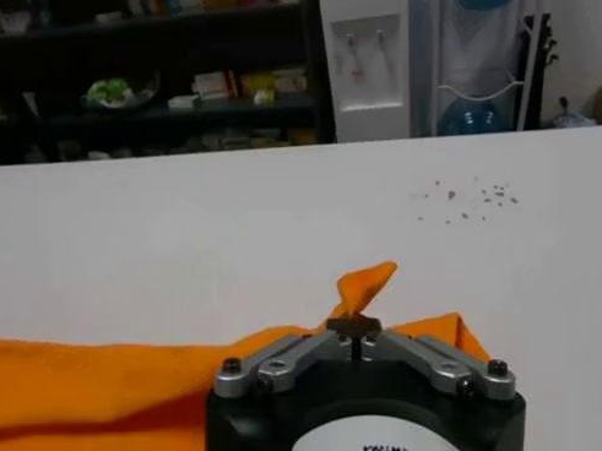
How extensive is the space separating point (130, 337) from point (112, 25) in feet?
5.565

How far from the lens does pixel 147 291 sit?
0.438 metres

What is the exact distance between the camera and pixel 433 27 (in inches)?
63.32

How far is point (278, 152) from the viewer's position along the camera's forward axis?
2.090 ft

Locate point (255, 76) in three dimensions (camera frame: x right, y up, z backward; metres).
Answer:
(-0.197, 0.661, -1.827)

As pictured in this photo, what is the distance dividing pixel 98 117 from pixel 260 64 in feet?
2.543

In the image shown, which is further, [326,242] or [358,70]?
[358,70]

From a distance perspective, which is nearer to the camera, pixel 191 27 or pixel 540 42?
pixel 540 42

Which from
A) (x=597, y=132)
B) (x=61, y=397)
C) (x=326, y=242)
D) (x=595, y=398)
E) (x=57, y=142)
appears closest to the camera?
(x=595, y=398)

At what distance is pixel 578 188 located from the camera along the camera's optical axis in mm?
439

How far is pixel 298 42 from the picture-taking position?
1782mm

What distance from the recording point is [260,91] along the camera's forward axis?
1791 mm

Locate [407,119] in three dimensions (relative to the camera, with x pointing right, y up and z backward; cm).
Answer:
(40.9, 40.4, -152.3)

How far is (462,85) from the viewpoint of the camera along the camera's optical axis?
5.667 feet

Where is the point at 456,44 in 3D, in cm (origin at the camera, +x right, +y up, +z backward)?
(65.3, 75.6, -165.2)

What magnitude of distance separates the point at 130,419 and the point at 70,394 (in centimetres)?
6.2

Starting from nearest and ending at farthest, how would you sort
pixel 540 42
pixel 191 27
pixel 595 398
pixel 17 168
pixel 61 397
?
pixel 595 398 → pixel 61 397 → pixel 17 168 → pixel 540 42 → pixel 191 27

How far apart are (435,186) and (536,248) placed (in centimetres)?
14.6

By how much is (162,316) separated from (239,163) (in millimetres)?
293

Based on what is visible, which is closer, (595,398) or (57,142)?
(595,398)

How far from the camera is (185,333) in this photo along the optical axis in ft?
1.250

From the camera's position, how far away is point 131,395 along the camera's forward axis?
12.32 inches

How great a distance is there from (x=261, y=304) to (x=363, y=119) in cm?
129.6
